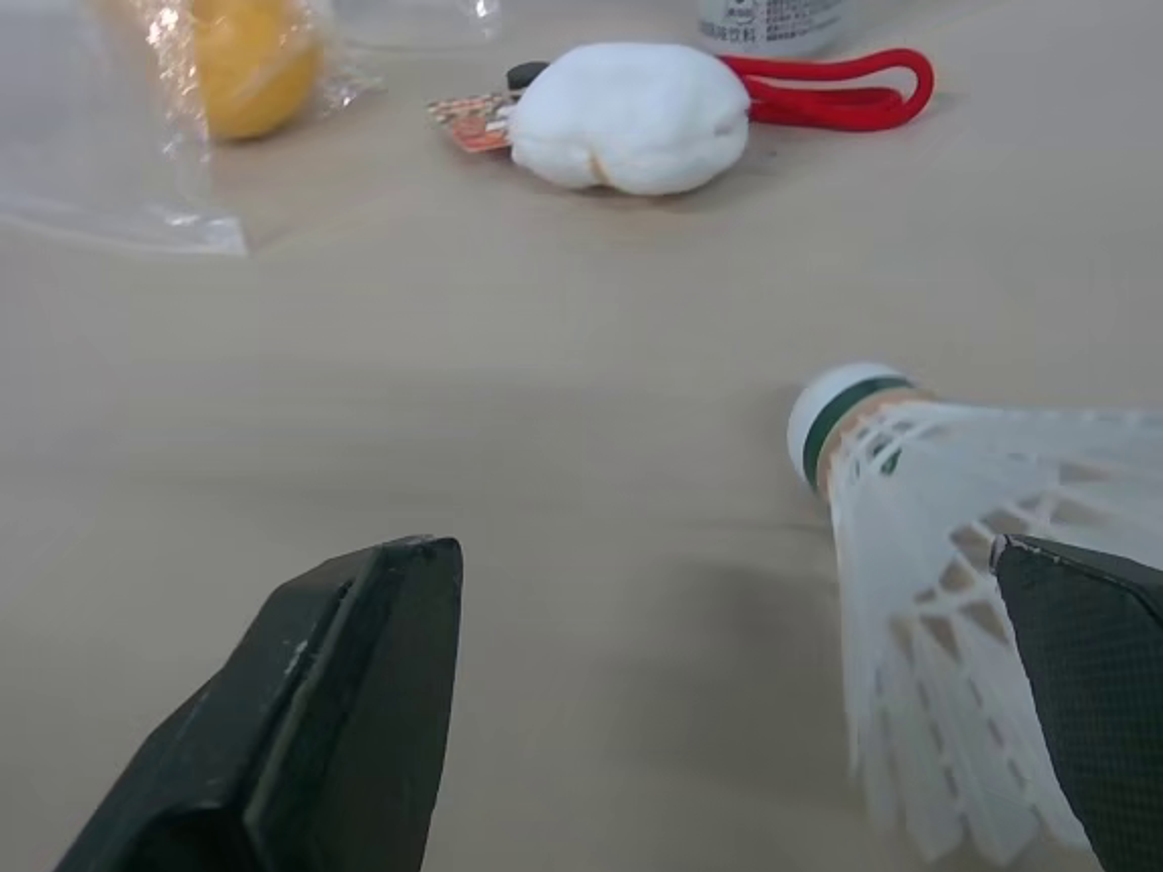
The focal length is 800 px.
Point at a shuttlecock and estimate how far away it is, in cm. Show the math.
Pixel: (644, 120)
Edges: (512, 113), (747, 124)
Size in the image = √((747 - 512)² + (124 - 113)²) = 235 px
Actual size ≈ 7.1 cm
Distance = focal length · actual size / size in the image = 800 · 7.1 / 235 = 24.2 cm
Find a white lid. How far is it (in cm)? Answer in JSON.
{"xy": [856, 375], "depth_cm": 15.7}
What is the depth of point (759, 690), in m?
0.12
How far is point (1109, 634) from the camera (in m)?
0.08
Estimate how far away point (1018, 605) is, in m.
0.10
